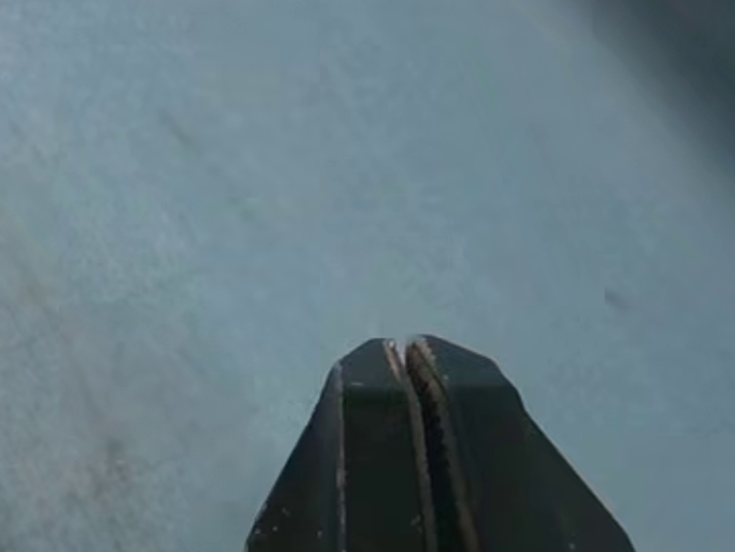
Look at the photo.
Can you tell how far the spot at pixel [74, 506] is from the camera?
About 15.1 cm.
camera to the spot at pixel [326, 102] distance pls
Close to 23.5 cm.
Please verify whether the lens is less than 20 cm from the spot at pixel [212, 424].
yes
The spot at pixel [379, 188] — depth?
Around 22.7 cm.
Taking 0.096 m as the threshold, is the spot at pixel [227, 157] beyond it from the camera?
yes
